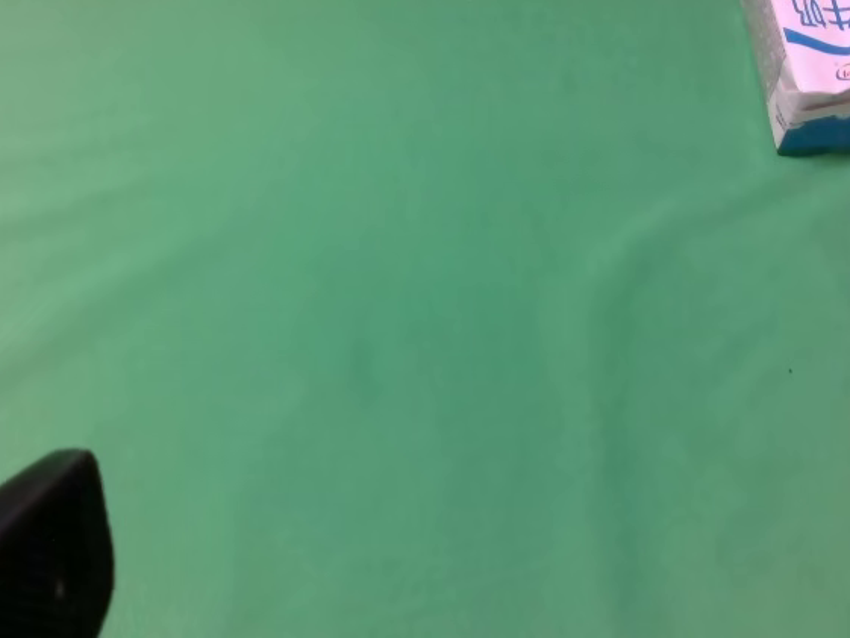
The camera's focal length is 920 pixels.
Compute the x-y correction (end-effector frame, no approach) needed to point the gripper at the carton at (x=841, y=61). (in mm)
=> 170 mm right and 5 mm up should do it.
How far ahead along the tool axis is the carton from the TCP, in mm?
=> Something like 307 mm.
